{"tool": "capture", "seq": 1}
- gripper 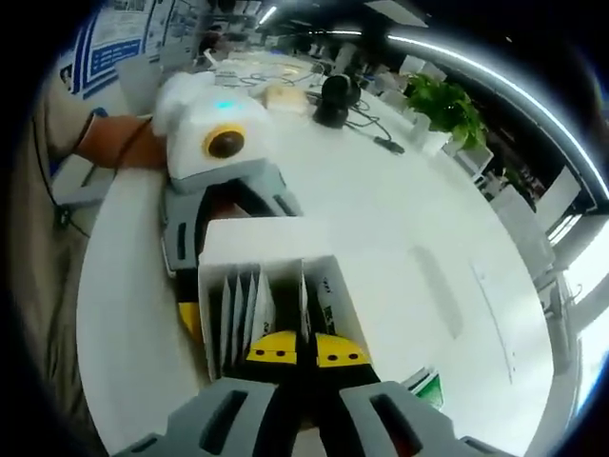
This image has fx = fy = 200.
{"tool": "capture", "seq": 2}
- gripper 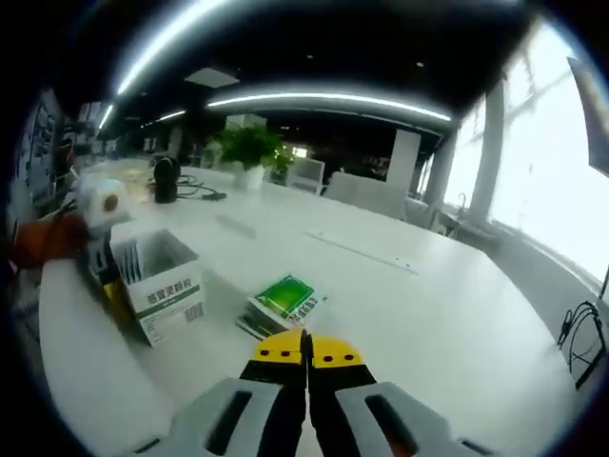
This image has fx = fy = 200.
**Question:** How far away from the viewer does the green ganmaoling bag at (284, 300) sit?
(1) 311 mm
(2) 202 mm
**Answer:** 2

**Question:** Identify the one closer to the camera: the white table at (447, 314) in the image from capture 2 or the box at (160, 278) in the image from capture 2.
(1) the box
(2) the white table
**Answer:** 1

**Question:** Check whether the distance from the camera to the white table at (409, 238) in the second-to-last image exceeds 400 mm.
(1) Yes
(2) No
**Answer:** 2

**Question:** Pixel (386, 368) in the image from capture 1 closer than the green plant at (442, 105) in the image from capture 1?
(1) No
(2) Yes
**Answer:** 2

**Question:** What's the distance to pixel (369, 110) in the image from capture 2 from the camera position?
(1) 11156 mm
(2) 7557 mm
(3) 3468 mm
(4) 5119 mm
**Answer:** 3

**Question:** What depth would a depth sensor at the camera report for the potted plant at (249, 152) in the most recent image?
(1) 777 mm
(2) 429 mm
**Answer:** 1

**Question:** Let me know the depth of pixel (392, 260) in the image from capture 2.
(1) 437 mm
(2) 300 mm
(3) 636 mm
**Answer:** 1

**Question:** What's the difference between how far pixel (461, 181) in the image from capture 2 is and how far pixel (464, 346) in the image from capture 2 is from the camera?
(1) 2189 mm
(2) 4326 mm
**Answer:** 1

